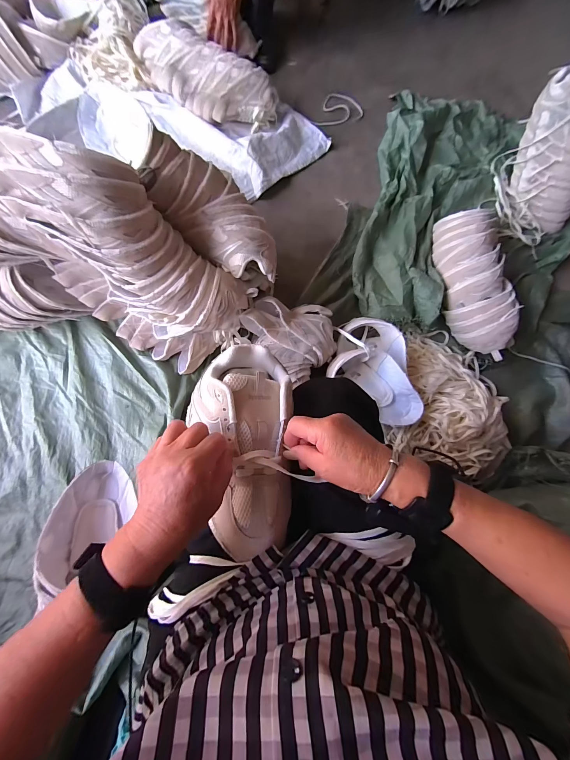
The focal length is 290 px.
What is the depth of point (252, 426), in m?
0.314
